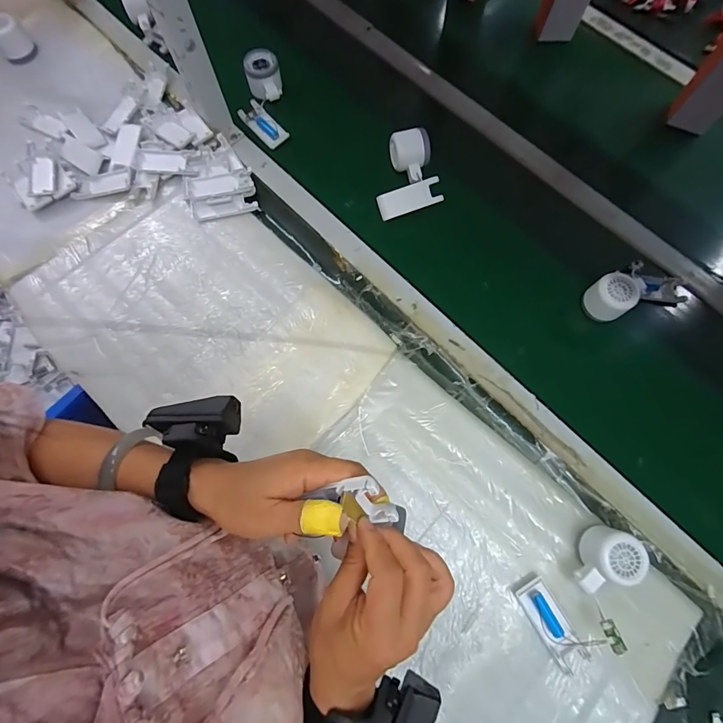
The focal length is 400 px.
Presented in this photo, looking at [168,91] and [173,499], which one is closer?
[173,499]

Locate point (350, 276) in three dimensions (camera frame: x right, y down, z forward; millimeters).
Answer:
(-17, -132, 614)

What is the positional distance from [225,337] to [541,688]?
592 millimetres

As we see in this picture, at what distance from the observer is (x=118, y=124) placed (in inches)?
26.31

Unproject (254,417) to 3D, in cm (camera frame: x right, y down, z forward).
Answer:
(-14.6, 7.7, 54.3)

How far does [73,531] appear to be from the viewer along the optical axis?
22.8 centimetres

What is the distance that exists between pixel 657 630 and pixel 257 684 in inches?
19.47

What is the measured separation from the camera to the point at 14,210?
2.087 ft

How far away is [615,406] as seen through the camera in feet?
1.882

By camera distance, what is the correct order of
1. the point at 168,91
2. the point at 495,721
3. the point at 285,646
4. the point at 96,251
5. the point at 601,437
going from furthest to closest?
the point at 168,91
the point at 96,251
the point at 601,437
the point at 495,721
the point at 285,646

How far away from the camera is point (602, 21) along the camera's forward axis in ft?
2.544

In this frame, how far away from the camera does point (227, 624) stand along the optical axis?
10.10 inches

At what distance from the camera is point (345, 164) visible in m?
1.047

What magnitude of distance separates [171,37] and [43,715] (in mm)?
709

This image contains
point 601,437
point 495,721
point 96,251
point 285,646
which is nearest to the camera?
point 285,646

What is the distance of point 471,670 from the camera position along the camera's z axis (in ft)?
1.534

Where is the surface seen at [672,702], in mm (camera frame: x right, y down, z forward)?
(358, 392, 458)

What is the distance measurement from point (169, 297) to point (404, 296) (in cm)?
35.7

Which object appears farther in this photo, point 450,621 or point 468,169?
point 468,169

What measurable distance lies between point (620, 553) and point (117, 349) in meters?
0.702

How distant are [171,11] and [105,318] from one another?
42.0 centimetres

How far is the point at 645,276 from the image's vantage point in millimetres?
610

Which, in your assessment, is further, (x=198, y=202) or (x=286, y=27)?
(x=286, y=27)
